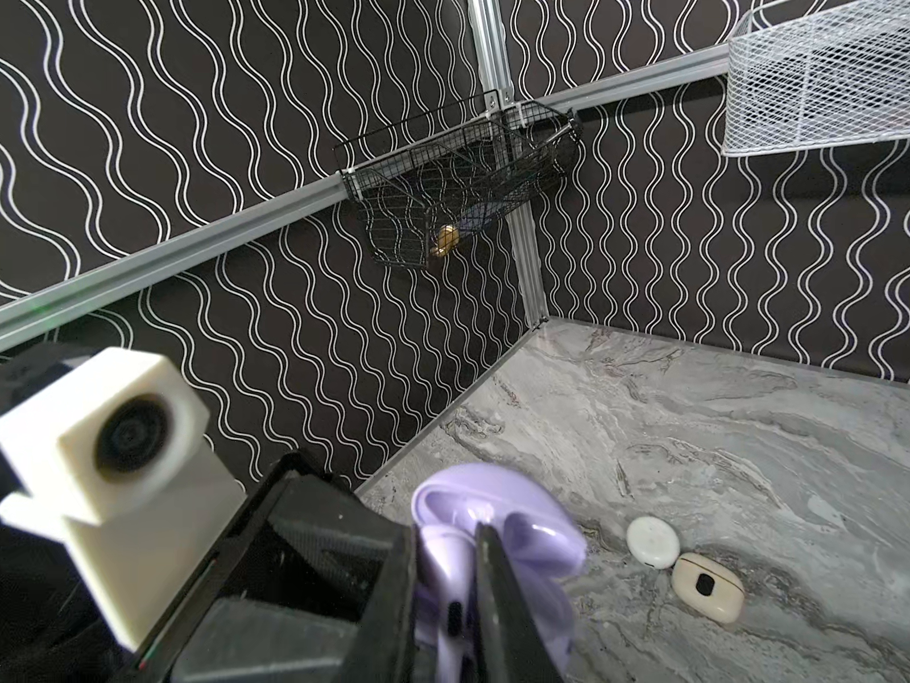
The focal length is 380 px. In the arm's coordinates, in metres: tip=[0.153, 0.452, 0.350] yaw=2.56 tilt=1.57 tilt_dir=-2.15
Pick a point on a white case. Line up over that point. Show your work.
White case: at (651, 542)
Going straight down, the gripper lands at: (440, 548)
Gap right in the image ≈ 0.135 m
Gap up in the image ≈ 0.193 m
Image right, in the arm's axes = (cos(yaw), sin(yaw)) = (cos(2.56), sin(2.56)) = (-0.836, 0.549)
Image up, in the arm's axes = (-sin(yaw), cos(yaw)) = (-0.549, -0.836)
Move = gap right * image right + gap up * image up = 0.135 * (-0.836, 0.549) + 0.193 * (-0.549, -0.836) = (-0.219, -0.087) m
Target = tip + move = (0.153, 0.452) + (-0.219, -0.087) = (-0.066, 0.365) m
Length of the move = sqrt((-0.219)^2 + (-0.087)^2) = 0.236 m
Lined up before the move (within 0.02 m)? 0.236 >= 0.02, so no
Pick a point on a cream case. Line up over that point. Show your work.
Cream case: at (708, 584)
Going straight down, the gripper lands at: (440, 548)
Gap right in the image ≈ 0.163 m
Gap up in the image ≈ 0.145 m (as if seen from straight overhead; perspective puts the point's pixel below the landing spot)
Image right, in the arm's axes = (cos(yaw), sin(yaw)) = (cos(2.56), sin(2.56)) = (-0.836, 0.549)
Image up, in the arm's axes = (-sin(yaw), cos(yaw)) = (-0.549, -0.836)
Move = gap right * image right + gap up * image up = 0.163 * (-0.836, 0.549) + 0.145 * (-0.549, -0.836) = (-0.216, -0.032) m
Target = tip + move = (0.153, 0.452) + (-0.216, -0.032) = (-0.063, 0.420) m
Length of the move = sqrt((-0.216)^2 + (-0.032)^2) = 0.218 m
Lined up before the move (within 0.02 m)? 0.218 >= 0.02, so no
